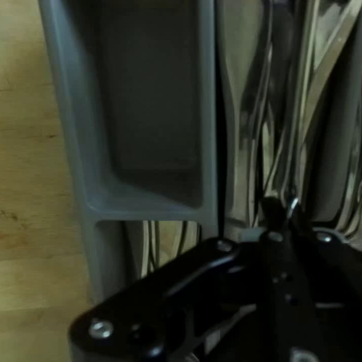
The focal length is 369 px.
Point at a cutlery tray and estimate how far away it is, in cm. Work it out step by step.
Pixel: (209, 126)
Endpoints: (66, 151), (217, 123)
Apparent size = √((217 − 66)² + (151 − 123)²) = 154 px
Physical size ≈ 7.5 cm
Depth = focal length × physical size / apparent size = 369 × 7.5 / 154 = 18.0 cm
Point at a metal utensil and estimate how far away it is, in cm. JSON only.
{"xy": [292, 130], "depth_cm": 17.8}
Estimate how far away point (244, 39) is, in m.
0.16
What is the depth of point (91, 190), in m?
0.19
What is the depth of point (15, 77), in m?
0.21
